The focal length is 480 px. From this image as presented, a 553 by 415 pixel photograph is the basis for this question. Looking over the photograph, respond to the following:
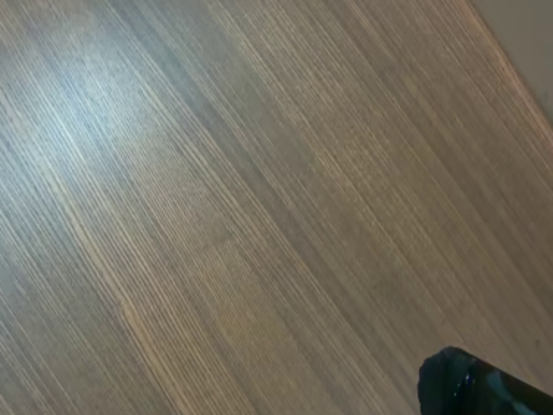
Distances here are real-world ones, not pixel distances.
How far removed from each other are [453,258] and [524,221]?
7.0cm

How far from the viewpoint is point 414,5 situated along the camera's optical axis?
1.372ft

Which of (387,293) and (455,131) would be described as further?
(455,131)

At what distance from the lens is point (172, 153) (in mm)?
349

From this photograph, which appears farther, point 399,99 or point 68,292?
point 399,99

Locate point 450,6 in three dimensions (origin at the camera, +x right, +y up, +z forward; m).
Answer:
(0.145, 0.170, 0.427)

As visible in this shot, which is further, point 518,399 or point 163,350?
point 163,350

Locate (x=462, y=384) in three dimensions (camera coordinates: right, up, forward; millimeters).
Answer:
(33, -32, 92)

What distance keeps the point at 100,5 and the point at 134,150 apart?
0.385 ft

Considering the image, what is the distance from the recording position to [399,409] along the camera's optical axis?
0.370 m

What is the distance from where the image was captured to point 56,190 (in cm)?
32.4

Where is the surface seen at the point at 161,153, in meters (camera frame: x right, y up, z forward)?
(-0.086, 0.040, 0.347)

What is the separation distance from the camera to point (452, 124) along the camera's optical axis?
412 millimetres

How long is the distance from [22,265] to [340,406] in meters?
0.250

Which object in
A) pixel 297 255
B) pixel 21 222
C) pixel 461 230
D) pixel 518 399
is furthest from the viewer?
pixel 461 230

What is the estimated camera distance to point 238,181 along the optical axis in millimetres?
360

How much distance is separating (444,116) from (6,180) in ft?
1.130

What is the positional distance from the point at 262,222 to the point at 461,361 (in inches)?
10.67

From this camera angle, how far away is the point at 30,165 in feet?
1.052

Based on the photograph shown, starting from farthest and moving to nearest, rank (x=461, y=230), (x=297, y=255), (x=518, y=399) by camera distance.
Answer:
(x=461, y=230)
(x=297, y=255)
(x=518, y=399)

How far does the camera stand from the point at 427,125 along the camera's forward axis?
0.407 m

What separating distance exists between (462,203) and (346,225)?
100 millimetres

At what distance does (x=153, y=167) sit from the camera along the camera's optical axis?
0.344 metres
